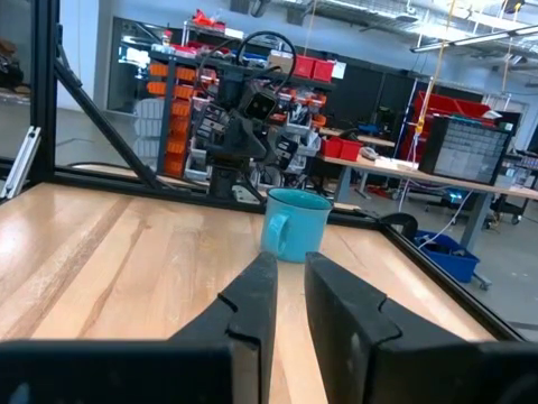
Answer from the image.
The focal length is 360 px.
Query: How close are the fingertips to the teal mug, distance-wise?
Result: about 43.4 cm
